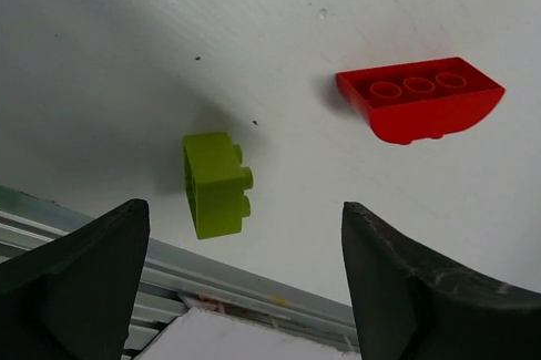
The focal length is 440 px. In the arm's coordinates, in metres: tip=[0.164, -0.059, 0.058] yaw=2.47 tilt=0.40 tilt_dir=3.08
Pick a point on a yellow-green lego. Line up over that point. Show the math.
Yellow-green lego: at (218, 180)
Going straight down, the gripper lands at: (221, 161)
Gap right in the image ≈ -0.003 m
Gap up in the image ≈ -0.002 m
Image right, in the arm's axes = (cos(yaw), sin(yaw)) = (cos(2.47), sin(2.47)) = (-0.783, 0.622)
Image up, in the arm's axes = (-sin(yaw), cos(yaw)) = (-0.622, -0.783)
Move = gap right × image right + gap up × image up = -0.003 × (-0.783, 0.622) + (-0.002) × (-0.622, -0.783) = (0.004, 0.000) m
Goal = tip + move = (0.164, -0.059) + (0.004, 0.000) = (0.168, -0.059) m
Distance to move = √(0.004² + 0.000²) = 0.004 m
Already lined up (within 0.02 m)? 0.004 < 0.02, so yes
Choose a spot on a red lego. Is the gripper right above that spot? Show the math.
Red lego: at (434, 99)
Going straight down, the gripper lands at: (221, 161)
Gap right in the image ≈ 0.085 m
Gap up in the image ≈ 0.018 m
Image right, in the arm's axes = (cos(yaw), sin(yaw)) = (cos(2.47), sin(2.47)) = (-0.783, 0.622)
Image up, in the arm's axes = (-sin(yaw), cos(yaw)) = (-0.622, -0.783)
Move = gap right × image right + gap up × image up = 0.085 × (-0.783, 0.622) + 0.018 × (-0.622, -0.783) = (-0.078, 0.039) m
Goal = tip + move = (0.164, -0.059) + (-0.078, 0.039) = (0.086, -0.020) m
Distance to move = √((-0.078)² + 0.039²) = 0.087 m
Lined up (within 0.02 m)? 0.087 ≥ 0.02, so no
